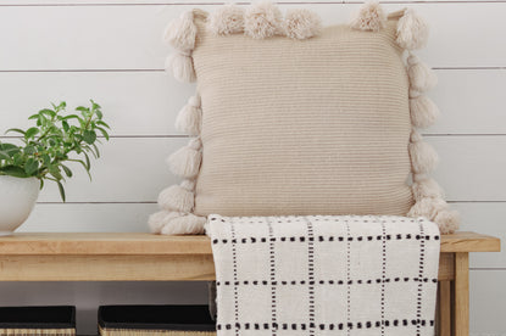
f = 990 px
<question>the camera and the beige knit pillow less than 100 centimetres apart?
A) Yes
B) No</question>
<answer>B)</answer>
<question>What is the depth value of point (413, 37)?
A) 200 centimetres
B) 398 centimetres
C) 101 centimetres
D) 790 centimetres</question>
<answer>A)</answer>
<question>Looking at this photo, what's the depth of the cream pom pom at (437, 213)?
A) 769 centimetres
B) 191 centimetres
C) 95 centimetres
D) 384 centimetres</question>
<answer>B)</answer>
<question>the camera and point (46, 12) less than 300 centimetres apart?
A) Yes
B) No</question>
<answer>A)</answer>
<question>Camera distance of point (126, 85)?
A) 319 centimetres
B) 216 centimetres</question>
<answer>B)</answer>
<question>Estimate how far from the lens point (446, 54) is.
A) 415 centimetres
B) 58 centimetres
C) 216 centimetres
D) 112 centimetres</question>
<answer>C)</answer>
